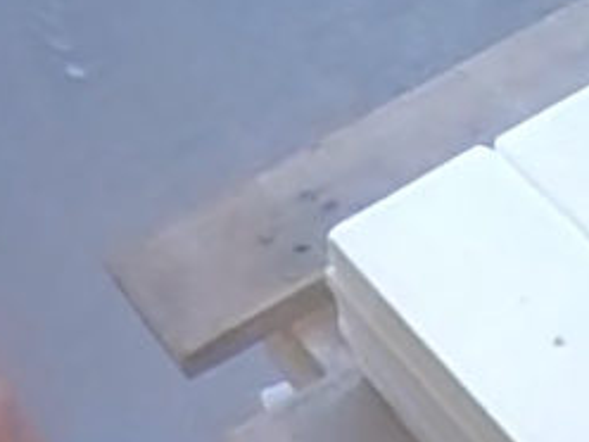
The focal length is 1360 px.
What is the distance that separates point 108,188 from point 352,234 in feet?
4.292

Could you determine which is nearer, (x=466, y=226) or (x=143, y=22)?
(x=466, y=226)

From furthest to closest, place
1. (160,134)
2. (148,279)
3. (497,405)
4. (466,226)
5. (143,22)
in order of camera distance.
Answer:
(143,22) > (160,134) > (148,279) > (466,226) > (497,405)

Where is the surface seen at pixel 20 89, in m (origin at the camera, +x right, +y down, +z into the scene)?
(-0.382, -0.184, 1.952)

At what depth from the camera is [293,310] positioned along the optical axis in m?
0.611

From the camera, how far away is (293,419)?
0.570 m

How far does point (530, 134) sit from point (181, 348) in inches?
7.20

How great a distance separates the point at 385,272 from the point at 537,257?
5.5cm

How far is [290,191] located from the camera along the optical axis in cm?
64.5

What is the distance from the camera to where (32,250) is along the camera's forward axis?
71.58 inches

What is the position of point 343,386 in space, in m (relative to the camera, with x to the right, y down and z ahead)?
(0.020, 0.070, 0.571)

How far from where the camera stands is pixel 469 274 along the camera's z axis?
48.5 cm

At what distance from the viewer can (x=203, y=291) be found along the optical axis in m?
0.611

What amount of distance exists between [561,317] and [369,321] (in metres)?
0.075

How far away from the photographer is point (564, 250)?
0.489 metres

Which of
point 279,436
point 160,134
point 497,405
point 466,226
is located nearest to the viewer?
point 497,405

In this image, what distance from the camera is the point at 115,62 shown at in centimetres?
195.4

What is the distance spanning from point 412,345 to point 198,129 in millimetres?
1357

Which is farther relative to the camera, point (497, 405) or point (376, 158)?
point (376, 158)

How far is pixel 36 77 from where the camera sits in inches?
77.24

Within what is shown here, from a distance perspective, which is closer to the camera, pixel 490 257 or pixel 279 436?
pixel 490 257

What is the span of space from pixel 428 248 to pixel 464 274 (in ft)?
0.063

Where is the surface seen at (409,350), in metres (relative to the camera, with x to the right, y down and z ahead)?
(0.041, 0.047, 0.486)
